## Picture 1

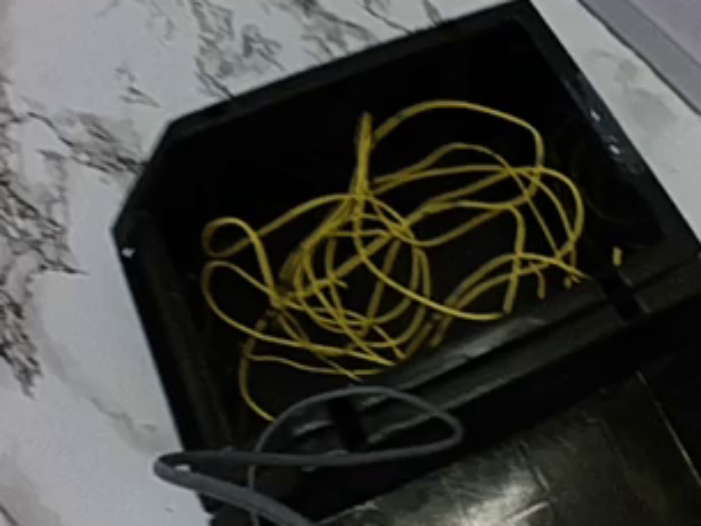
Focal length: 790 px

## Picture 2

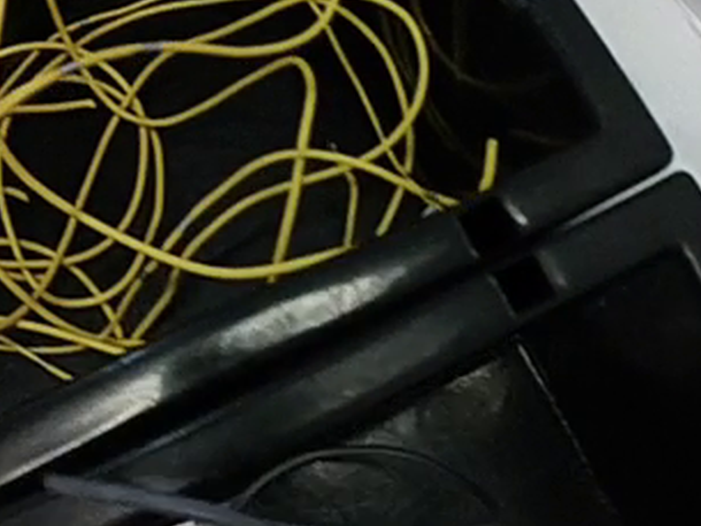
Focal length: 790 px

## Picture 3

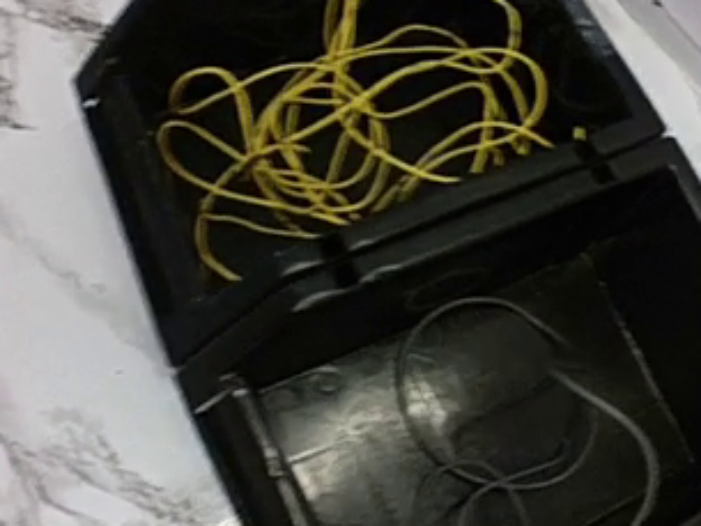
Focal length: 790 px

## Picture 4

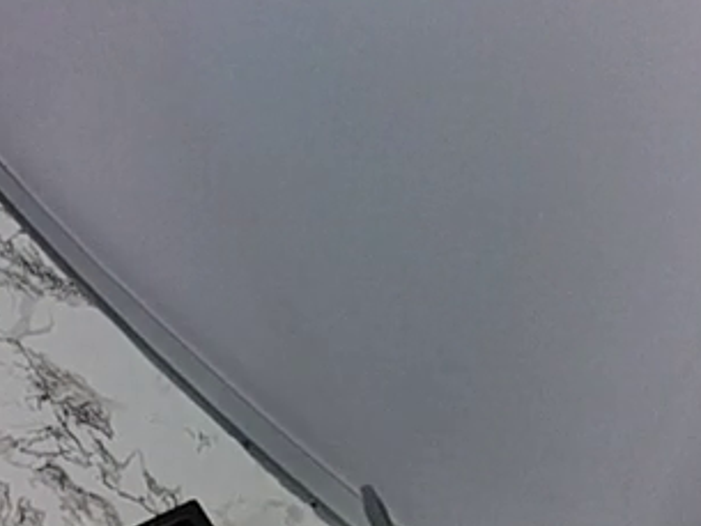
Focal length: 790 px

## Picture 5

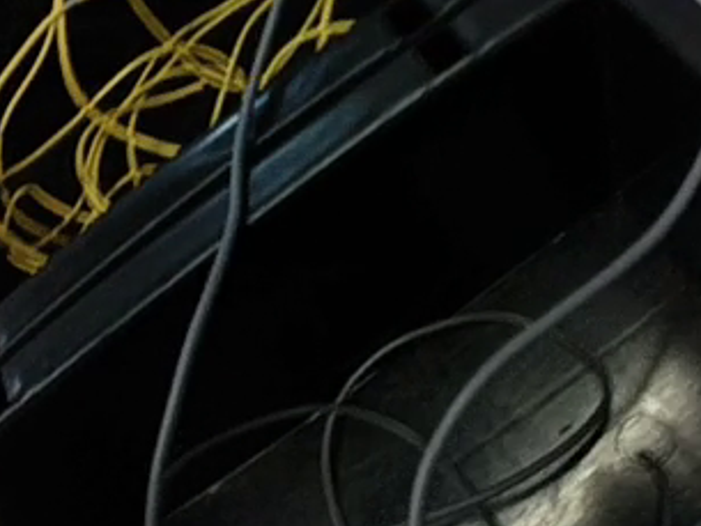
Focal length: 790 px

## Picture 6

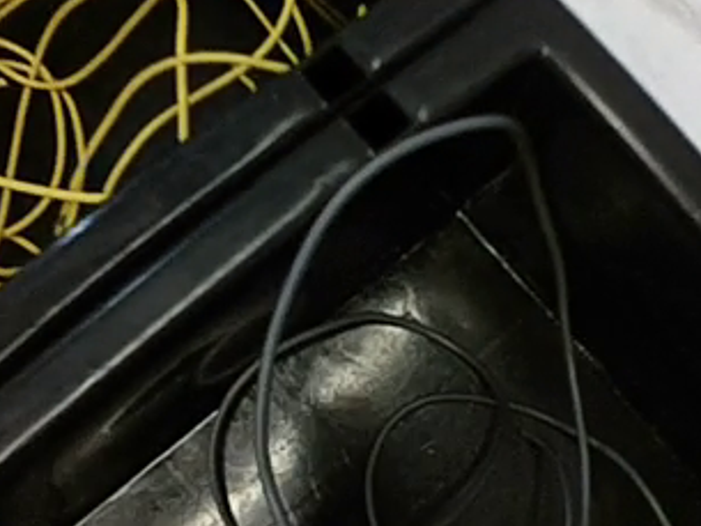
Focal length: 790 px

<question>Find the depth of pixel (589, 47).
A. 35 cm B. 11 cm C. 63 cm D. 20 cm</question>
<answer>B. 11 cm</answer>
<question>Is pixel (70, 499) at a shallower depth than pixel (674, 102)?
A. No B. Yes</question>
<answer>B. Yes</answer>
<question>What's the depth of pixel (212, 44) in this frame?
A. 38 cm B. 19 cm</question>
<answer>B. 19 cm</answer>
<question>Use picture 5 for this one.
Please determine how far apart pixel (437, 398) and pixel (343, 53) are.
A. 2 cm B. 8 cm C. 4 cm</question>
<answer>B. 8 cm</answer>
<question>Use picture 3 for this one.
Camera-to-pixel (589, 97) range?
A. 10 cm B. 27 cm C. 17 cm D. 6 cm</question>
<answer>B. 27 cm</answer>
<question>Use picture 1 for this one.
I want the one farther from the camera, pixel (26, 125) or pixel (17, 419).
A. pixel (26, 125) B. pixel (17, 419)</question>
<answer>A. pixel (26, 125)</answer>
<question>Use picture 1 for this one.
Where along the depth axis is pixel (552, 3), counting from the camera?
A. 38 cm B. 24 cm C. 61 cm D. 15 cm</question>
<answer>A. 38 cm</answer>
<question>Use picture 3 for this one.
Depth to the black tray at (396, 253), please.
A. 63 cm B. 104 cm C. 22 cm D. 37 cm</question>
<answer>C. 22 cm</answer>
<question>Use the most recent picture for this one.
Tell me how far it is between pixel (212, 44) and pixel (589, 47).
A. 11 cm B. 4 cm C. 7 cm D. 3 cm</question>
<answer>A. 11 cm</answer>
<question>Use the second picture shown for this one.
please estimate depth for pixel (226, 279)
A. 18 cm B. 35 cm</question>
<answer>A. 18 cm</answer>
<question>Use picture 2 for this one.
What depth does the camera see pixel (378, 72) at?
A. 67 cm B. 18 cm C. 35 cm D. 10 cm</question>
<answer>B. 18 cm</answer>
